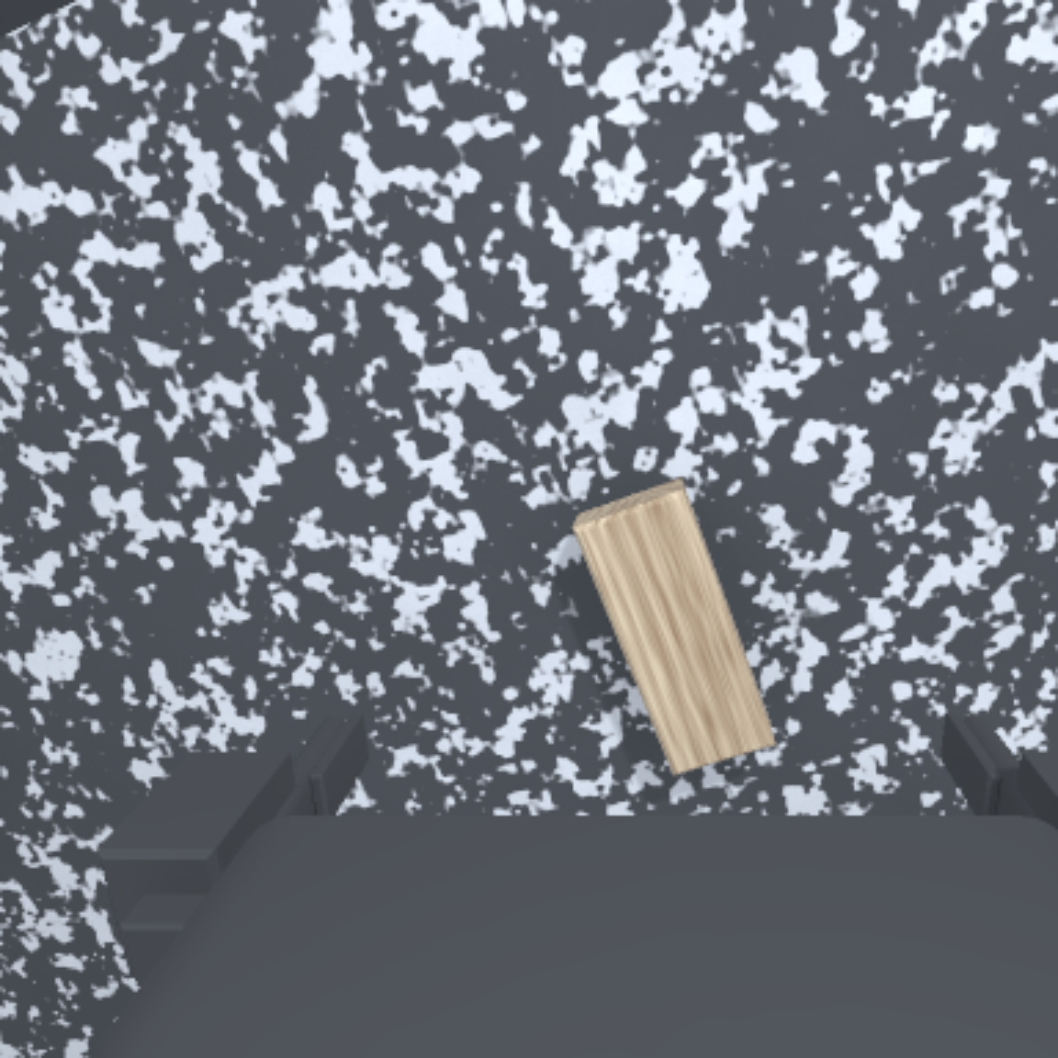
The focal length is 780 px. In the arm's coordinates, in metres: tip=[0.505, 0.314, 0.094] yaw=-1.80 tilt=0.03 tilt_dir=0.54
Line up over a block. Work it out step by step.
Block: at (673, 626)
Where the gripper would land: (656, 606)
Gap right in the picture ≈ 0.004 m
Gap up in the picture ≈ -0.005 m
Picture right, in the arm's axes = (cos(yaw), sin(yaw)) = (cos(-1.80), sin(-1.80)) = (-0.227, -0.974)
Picture up, in the arm's axes = (-sin(yaw), cos(yaw)) = (0.974, -0.227)
Move = gap right × picture right + gap up × picture up = 0.004 × (-0.227, -0.974) + (-0.005) × (0.974, -0.227) = (-0.006, -0.003) m
Target = tip + move = (0.505, 0.314) + (-0.006, -0.003) = (0.499, 0.311) m
Length of the move = √((-0.006)² + (-0.003)²) = 0.007 m
Lined up before the move (within 0.02 m)? 0.007 < 0.02, so yes
